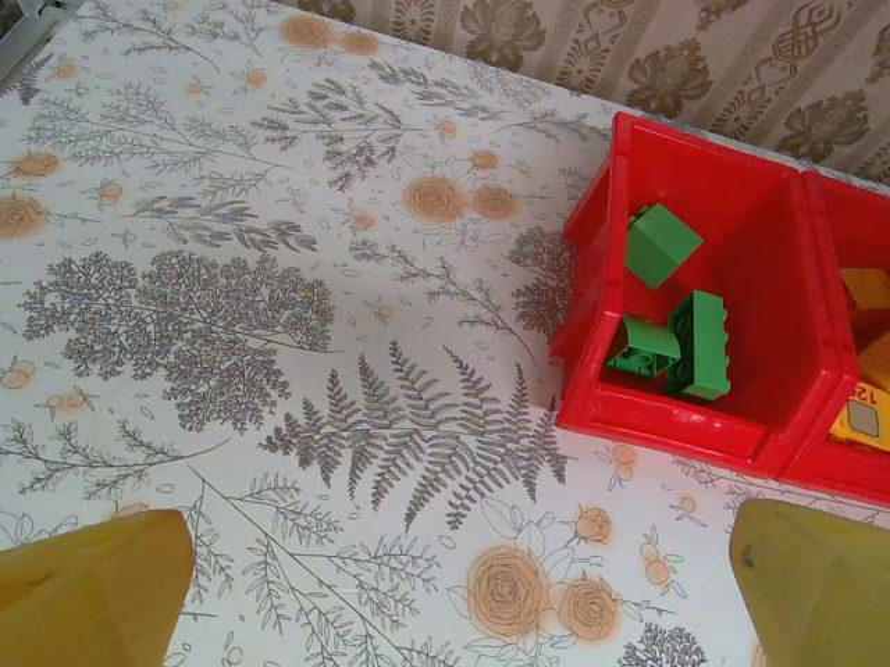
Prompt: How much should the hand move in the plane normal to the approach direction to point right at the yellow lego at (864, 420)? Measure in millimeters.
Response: Right by 230 millimeters, then down by 103 millimeters.

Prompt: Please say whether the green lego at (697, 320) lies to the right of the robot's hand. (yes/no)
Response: Yes.

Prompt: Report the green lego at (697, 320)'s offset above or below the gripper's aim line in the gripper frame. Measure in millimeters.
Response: Down by 57 millimeters.

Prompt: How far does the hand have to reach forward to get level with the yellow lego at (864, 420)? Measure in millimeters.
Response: Roughly 181 millimeters.

